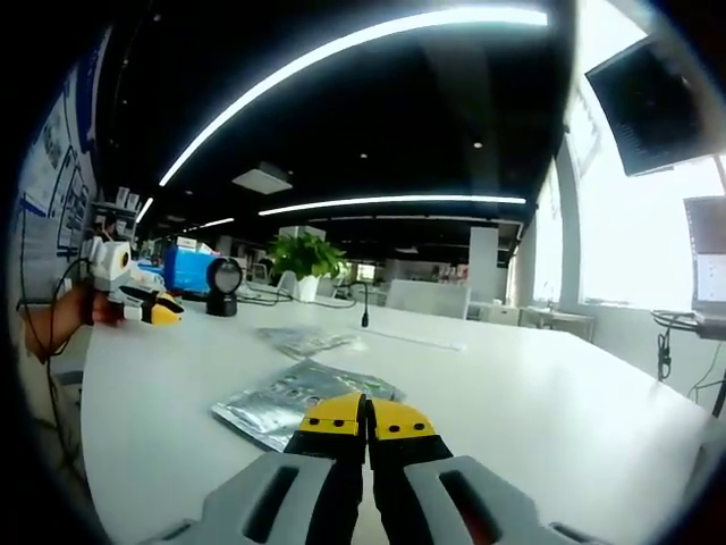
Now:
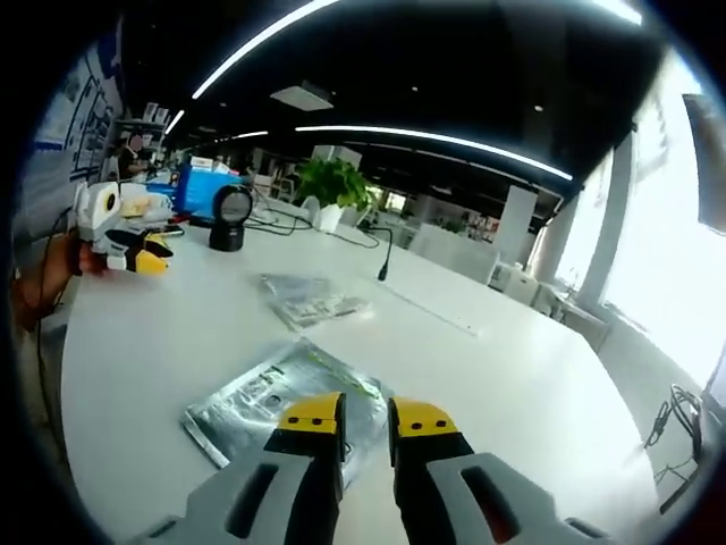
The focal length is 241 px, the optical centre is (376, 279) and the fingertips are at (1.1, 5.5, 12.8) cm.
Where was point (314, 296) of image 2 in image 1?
[309, 337]
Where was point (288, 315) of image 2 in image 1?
[290, 347]
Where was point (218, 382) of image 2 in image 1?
[238, 386]
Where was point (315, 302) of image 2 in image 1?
[312, 340]
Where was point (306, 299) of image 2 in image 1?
[303, 338]
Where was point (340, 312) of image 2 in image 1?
[335, 344]
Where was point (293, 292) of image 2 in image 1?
[289, 336]
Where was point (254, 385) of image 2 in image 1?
[273, 386]
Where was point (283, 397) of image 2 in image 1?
[302, 392]
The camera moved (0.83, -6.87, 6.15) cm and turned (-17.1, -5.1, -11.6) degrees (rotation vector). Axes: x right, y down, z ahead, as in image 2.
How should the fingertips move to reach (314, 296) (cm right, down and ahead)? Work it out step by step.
Same point in image 1: (309, 337)
Lens distortion: small
Without the rotation = (309, 337) rotated by (17.1, 5.1, 11.6) degrees = (330, 252)
Parallax in y = 252 − 296 = -44 px
Pixels from centre = 252 − 279 = -27 px
Depth = (focal length × move down − pixels from centre × move ahead) ÷ parallax = (241 × (-6.87) − (-27) × 6.15) ÷ (-44) = (-1655.67 − (-166.05)) ÷ (-44) = -1489.62 ÷ (-44) = 33.9 cm
Right of the camera = (x − centre x) × depth ÷ focal length = (314 − 376) × 33.9 ÷ 241 = -8.7 cm
Down from the camera = (y − centre y) × depth ÷ focal length = (296 − 279) × 33.9 ÷ 241 = 2.4 cm
From the fingertips = (right, down, depth) − fingertips = (-8.7, 2.4, 33.9) − (1.1, 5.5, 12.8) = (-9.8, -3.1, 21.1) cm
Between the fingers? no
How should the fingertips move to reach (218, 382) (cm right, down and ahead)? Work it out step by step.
Same point in image 1: (238, 386)
Lens distortion: too large to triangulate
Depth by eye ≈ 16.1 cm
Right of the camera ≈ -13.6 cm
Down from the camera ≈ 8.8 cm
From the fingertips = (right, down, depth) − fingertips = (-13.6, 8.8, 16.1) − (1.1, 5.5, 12.8) = (-14.7, 3.3, 3.3) cm
Between the fingers? no
